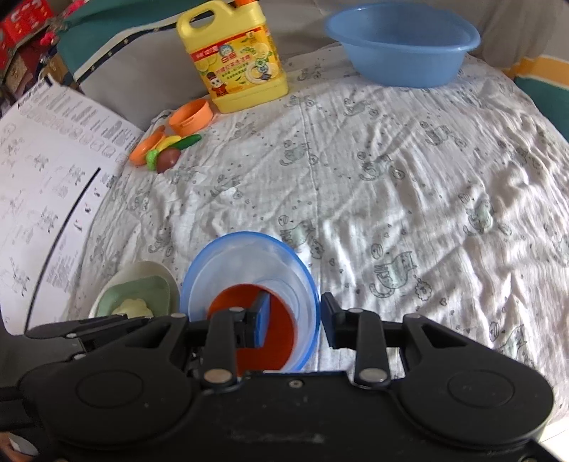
How much distance separates the camera from the point at 160,244? Answer in mm. Roughly is fine.
Answer: 320 mm
Which of the two, the point at 449,292 or the point at 250,105, is further from the camera?
Answer: The point at 250,105
Is the point at 378,286 less than 500 mm away from where the picture was taken?
Answer: Yep
The point at 185,168 is less than 250 mm from camera, true?
Answer: Nope
So how far away from us is the point at 307,331 in this picture? Answer in mm. Roughly is fine.
Answer: 135 mm
Give me the depth of the point at 455,250. Answer in mm. Roughly is fine.
Answer: 203 mm
